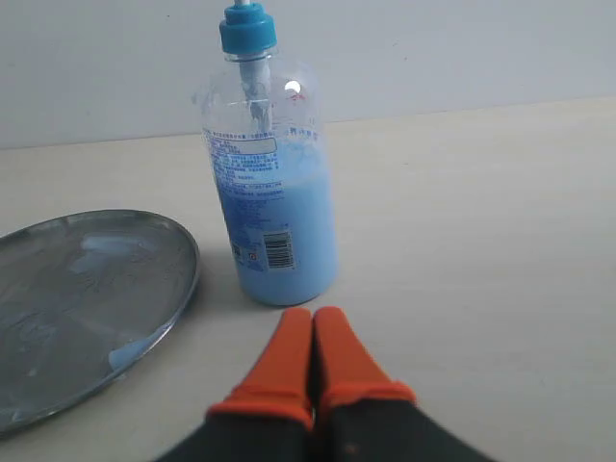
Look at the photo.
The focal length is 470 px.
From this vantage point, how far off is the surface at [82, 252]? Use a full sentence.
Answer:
From the lens, the surface at [82, 252] is about 48.4 cm away.
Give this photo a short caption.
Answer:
Bottle and dark plate on a table
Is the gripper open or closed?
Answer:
The gripper looks closed, with its fingers together.
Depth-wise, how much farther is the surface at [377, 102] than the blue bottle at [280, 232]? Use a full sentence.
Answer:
Along the optical axis, the surface at [377, 102] is offset behind the blue bottle at [280, 232] by 32.6 cm.
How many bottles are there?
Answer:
There is one bottle.
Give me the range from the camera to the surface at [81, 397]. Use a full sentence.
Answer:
Looking through the camera, the surface at [81, 397] is about 32.6 cm away.
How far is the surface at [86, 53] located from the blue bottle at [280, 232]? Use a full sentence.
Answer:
The 3D distance between the surface at [86, 53] and the blue bottle at [280, 232] comes to 47.6 cm.
